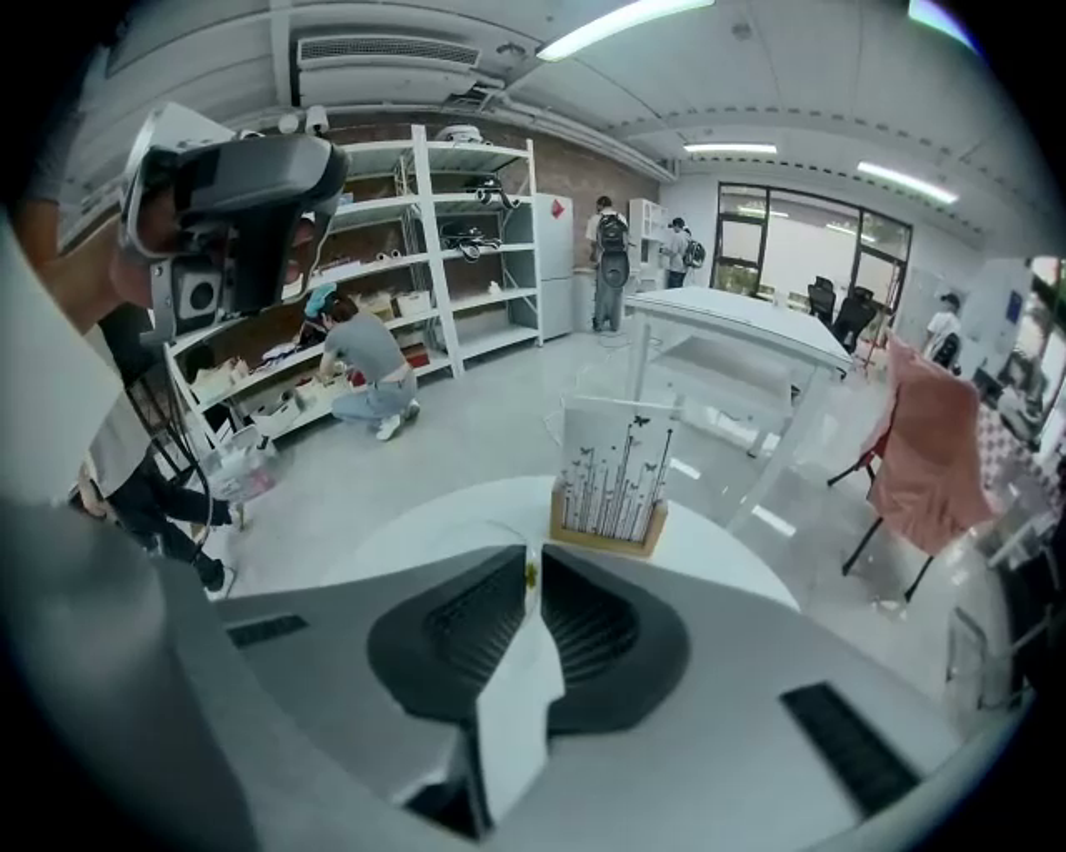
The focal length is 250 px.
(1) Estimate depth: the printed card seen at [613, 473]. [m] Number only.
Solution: 0.203
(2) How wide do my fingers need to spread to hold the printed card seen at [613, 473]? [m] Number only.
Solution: 0.089
